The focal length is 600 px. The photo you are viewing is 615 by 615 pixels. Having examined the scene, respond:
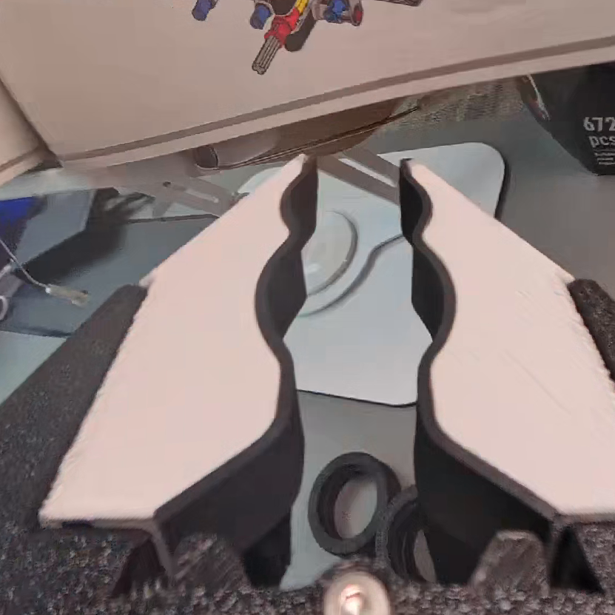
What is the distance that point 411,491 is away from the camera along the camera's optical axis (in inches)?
9.85

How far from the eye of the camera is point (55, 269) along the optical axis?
22.98 inches

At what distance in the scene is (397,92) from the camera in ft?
0.468

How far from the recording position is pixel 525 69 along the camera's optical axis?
123mm

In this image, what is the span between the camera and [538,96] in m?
0.289

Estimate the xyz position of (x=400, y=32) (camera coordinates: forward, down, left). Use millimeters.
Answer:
(132, -66, -22)

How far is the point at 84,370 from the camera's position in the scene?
0.278 ft

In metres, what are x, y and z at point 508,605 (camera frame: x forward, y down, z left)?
(0.055, 0.025, -0.018)

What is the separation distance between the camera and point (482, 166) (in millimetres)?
335

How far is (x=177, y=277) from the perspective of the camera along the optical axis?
0.099m

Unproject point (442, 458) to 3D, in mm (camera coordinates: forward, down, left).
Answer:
(73, 17, -16)

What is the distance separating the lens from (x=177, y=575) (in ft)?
0.209
